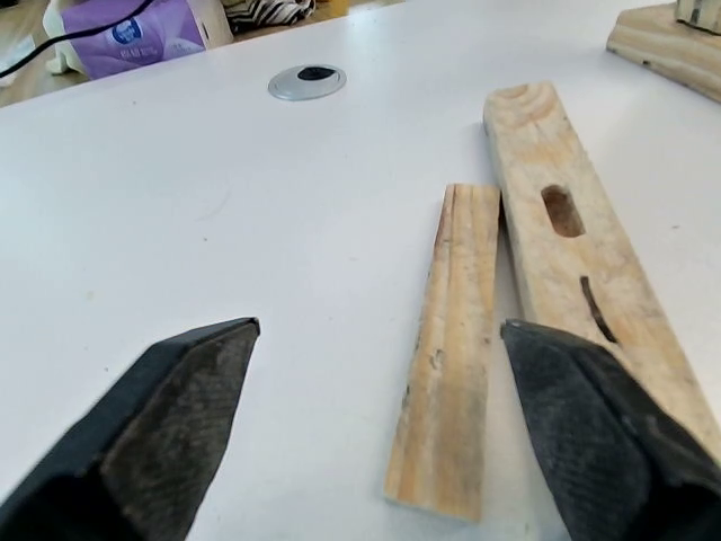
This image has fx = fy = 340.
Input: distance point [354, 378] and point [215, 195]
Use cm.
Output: 14.8 centimetres.
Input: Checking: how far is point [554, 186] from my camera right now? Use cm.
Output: 15.5 centimetres.
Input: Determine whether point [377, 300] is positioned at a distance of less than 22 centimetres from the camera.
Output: Yes.
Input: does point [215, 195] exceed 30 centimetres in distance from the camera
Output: No.
